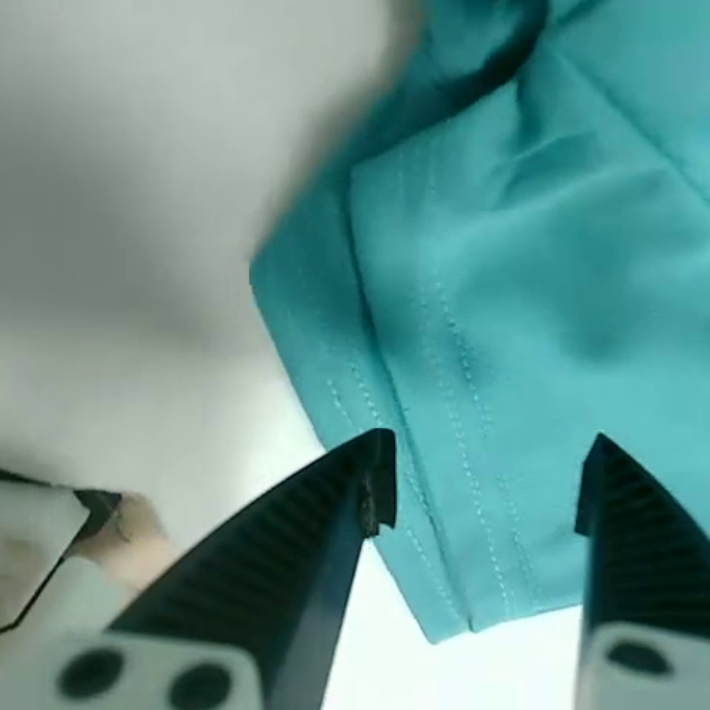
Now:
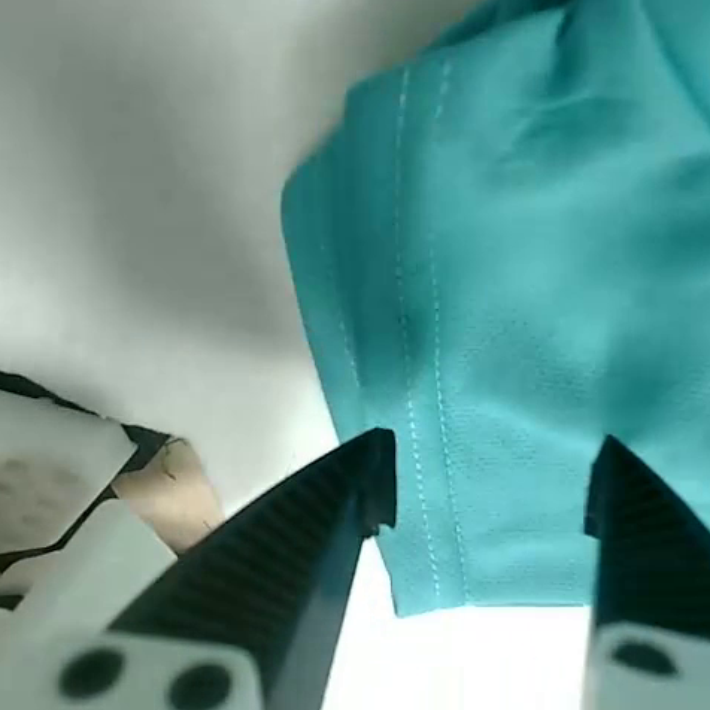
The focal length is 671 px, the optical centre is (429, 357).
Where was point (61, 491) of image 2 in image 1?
[17, 563]
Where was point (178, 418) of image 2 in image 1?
[130, 474]
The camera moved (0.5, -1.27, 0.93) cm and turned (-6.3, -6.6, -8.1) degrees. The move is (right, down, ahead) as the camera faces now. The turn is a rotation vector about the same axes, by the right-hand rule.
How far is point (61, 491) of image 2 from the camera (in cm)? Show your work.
In image 1: (17, 563)
Lens distortion: small
Without the rotation = (17, 563) rotated by (6.3, 6.6, 8.1) degrees = (107, 425)
Parallax in y = 425 − 491 = -66 px
Pixels from centre = 425 − 357 = 68 px
Depth = (focal length × move down − pixels from centre × move ahead) / parallax = (671 × (-1.27) − 68 × 0.93) / (-66) = (-852.17 − 63.24) / (-66) = -915.41 / (-66) = 13.9 cm
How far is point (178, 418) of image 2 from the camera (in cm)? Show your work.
In image 1: (130, 474)
Lens distortion: small
Without the rotation = (130, 474) rotated by (6.3, 6.6, 8.1) degrees = (213, 360)
Parallax in y = 360 − 418 = -58 px
Pixels from centre = 360 − 357 = 3 px
Depth = (focal length × move down − pixels from centre × move ahead) / parallax = (671 × (-1.27) − 3 × 0.93) / (-58) = (-852.17 − 2.79) / (-58) = -854.96 / (-58) = 14.7 cm
